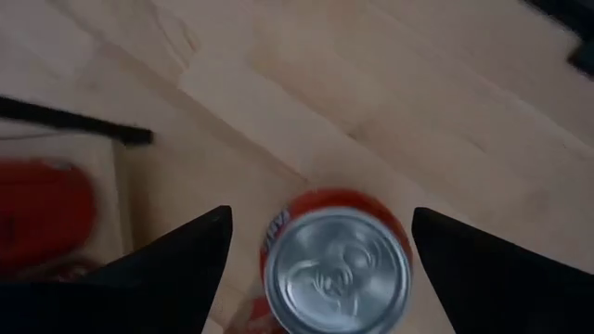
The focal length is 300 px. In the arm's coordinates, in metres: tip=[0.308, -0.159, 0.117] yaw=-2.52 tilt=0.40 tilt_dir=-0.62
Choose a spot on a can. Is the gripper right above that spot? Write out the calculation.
Can: at (337, 251)
Going straight down, the gripper lands at: (327, 219)
Offset right in the picture ≈ 0.004 m
Offset up in the picture ≈ -0.013 m
Picture right, in the arm's axes = (cos(yaw), sin(yaw)) = (cos(-2.52), sin(-2.52)) = (-0.813, -0.582)
Picture up, in the arm's axes = (-sin(yaw), cos(yaw)) = (0.582, -0.813)
Move = offset right × picture right + offset up × picture up = 0.004 × (-0.813, -0.582) + (-0.013) × (0.582, -0.813) = (-0.011, 0.008) m
Goal = tip + move = (0.308, -0.159) + (-0.011, 0.008) = (0.297, -0.151) m
Length of the move = √((-0.011)² + 0.008²) = 0.014 m
Lined up (within 0.02 m)? 0.014 < 0.02, so yes
